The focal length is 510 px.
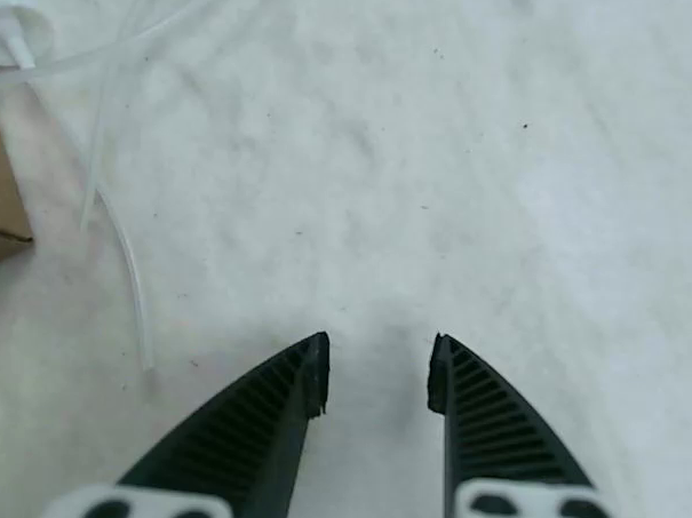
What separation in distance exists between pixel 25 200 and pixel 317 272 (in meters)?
0.11

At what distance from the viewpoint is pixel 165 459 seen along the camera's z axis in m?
0.09

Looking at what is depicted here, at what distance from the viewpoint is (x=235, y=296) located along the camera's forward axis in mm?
189

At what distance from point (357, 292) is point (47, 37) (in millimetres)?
152

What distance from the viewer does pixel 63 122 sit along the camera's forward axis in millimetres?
197

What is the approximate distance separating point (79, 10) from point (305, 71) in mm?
90

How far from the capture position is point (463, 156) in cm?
19.6

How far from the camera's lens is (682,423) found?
7.18 inches

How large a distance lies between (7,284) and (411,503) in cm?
16.3

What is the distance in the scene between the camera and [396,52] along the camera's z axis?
20.1 cm

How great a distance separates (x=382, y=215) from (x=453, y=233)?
0.03 meters

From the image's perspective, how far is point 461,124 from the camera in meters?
0.20

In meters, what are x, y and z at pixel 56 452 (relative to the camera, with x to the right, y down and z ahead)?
(-0.099, 0.066, 0.179)

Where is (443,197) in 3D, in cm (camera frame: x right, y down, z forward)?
(3.7, -2.3, 19.4)

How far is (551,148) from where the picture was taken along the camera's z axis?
19.7cm

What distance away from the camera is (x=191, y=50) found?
20.1 centimetres

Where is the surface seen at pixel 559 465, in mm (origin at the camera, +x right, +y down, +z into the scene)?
(36, 35, 85)

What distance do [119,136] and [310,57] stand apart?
7.8 centimetres
